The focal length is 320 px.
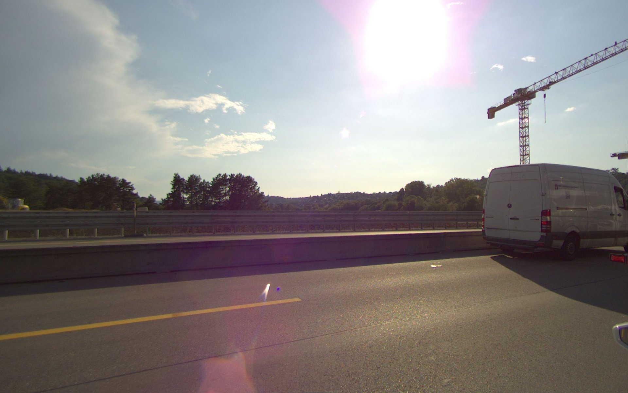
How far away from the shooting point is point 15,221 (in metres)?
12.9

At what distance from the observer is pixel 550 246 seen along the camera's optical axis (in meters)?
8.58

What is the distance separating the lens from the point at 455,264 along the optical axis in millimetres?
7658

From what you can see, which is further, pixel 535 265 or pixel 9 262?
pixel 535 265

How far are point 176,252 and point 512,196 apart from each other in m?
8.51

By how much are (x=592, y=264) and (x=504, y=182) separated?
8.79 ft

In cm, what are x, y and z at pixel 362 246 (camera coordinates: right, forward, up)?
(128, 884, -126)

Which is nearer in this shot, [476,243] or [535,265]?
[535,265]

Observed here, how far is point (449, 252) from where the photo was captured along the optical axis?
30.5 ft

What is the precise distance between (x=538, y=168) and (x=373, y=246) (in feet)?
15.9

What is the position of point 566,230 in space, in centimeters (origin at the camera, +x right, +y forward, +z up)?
(700, 902, -84)

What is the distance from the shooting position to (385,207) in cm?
1992

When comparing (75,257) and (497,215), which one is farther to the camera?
(497,215)

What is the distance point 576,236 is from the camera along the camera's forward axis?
904 centimetres

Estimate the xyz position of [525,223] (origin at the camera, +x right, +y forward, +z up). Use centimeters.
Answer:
(542, 835, -61)

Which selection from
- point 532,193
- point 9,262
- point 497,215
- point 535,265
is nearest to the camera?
point 9,262

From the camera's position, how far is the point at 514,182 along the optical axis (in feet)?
28.3

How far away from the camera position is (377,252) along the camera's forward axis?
29.6ft

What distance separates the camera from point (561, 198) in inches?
350

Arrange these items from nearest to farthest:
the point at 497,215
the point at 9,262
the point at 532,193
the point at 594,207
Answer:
the point at 9,262, the point at 532,193, the point at 497,215, the point at 594,207

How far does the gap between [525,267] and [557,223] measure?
7.65 ft

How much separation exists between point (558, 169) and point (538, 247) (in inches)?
86.5

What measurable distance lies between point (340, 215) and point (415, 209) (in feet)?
18.0
